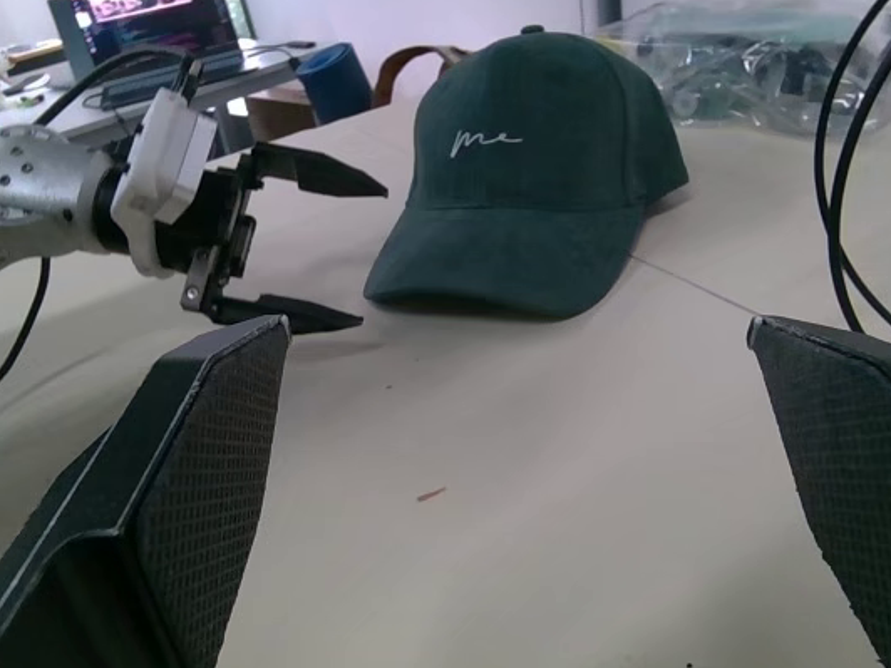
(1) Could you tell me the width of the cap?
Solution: 16.2 centimetres.
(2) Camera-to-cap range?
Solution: 42.5 centimetres.
